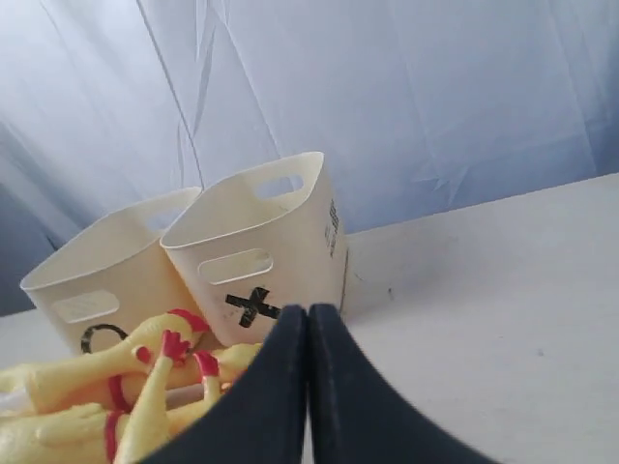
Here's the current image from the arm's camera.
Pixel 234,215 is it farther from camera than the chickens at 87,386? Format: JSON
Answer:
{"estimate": true}
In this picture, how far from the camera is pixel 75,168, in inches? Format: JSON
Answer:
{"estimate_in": 38.0}
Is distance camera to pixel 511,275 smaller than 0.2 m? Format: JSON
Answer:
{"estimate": false}
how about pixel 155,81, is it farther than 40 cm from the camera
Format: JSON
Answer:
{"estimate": true}
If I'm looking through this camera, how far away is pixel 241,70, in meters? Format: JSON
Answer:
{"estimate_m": 0.775}
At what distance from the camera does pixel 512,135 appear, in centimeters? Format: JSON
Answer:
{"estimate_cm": 73.4}
